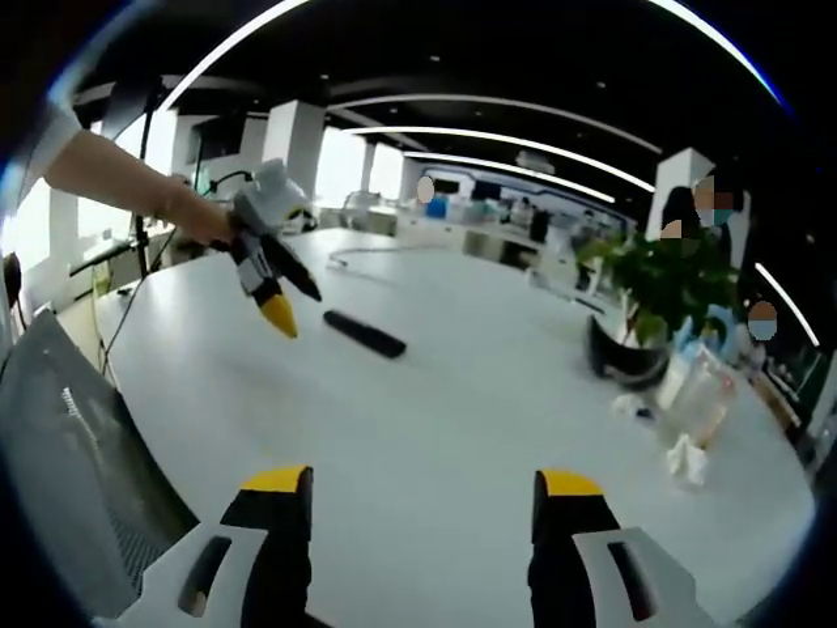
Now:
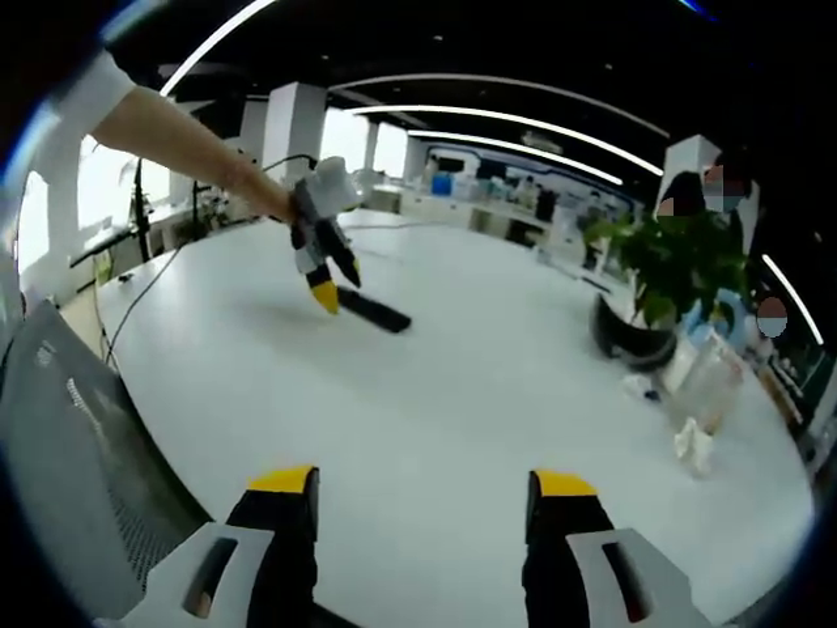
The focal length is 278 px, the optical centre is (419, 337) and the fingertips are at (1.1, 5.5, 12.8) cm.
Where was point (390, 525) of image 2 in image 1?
[386, 534]
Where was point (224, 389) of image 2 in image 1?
[219, 404]
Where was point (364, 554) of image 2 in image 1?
[360, 560]
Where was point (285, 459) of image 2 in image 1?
[279, 464]
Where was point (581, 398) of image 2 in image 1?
[573, 418]
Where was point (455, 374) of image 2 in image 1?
[450, 397]
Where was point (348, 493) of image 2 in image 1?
[344, 506]
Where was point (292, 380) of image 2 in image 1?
[288, 399]
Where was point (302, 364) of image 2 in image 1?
[298, 385]
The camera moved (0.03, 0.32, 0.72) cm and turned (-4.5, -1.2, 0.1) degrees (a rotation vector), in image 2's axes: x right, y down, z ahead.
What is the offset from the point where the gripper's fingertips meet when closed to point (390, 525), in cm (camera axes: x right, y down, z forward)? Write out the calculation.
In image 1: (386, 534)
Lens distortion: too large to triangulate
Estimated depth ≈ 16.0 cm
Right of the camera ≈ -2.0 cm
Down from the camera ≈ 13.0 cm
From the fingertips = (right, down, depth) - fingertips = (-2.0, 13.0, 16.0) - (1.1, 5.5, 12.8) = (-3.1, 7.5, 3.2) cm
Between the fingers? no
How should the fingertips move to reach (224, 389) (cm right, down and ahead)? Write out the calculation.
In image 1: (219, 404)
Lens distortion: too large to triangulate
Estimated depth ≈ 23.0 cm
Right of the camera ≈ -19.9 cm
Down from the camera ≈ 5.3 cm
From the fingertips = (right, down, depth) - fingertips = (-19.9, 5.3, 23.0) - (1.1, 5.5, 12.8) = (-21.0, -0.2, 10.2) cm
Between the fingers? no
